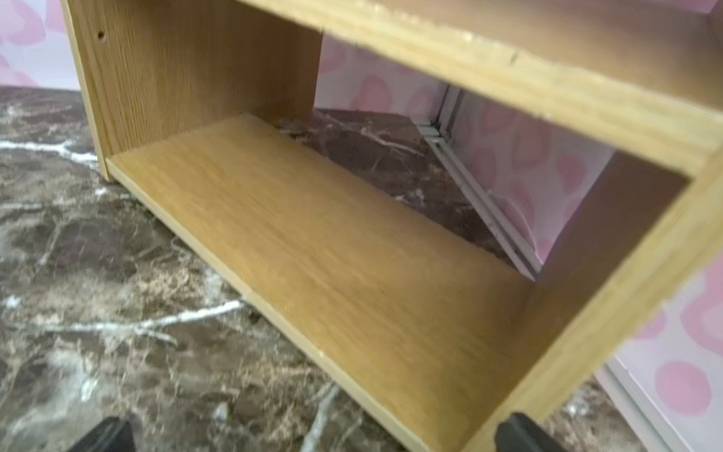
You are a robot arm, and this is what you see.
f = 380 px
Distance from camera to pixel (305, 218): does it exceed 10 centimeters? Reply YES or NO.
YES
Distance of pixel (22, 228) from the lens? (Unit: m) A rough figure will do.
approximately 0.23 meters
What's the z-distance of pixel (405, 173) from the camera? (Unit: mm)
approximately 398 millimeters
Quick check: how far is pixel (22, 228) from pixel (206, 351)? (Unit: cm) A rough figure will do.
approximately 16 centimeters
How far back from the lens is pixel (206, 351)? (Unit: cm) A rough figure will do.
approximately 20 centimeters
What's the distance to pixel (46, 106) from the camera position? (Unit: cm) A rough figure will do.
approximately 35 centimeters
